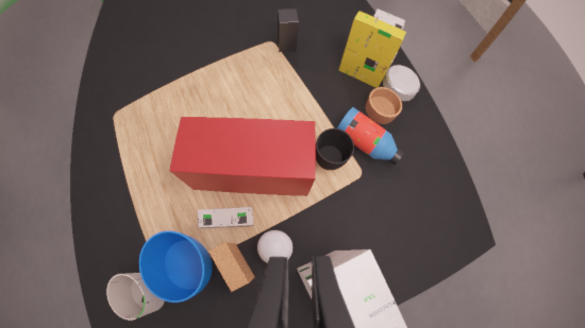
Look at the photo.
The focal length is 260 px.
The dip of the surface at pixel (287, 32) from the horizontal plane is 90 deg.
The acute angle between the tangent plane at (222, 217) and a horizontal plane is 0 deg.
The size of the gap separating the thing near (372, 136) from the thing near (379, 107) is 1.0 in.
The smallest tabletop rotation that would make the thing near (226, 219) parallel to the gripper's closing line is 6 deg.
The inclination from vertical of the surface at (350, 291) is 90 deg.
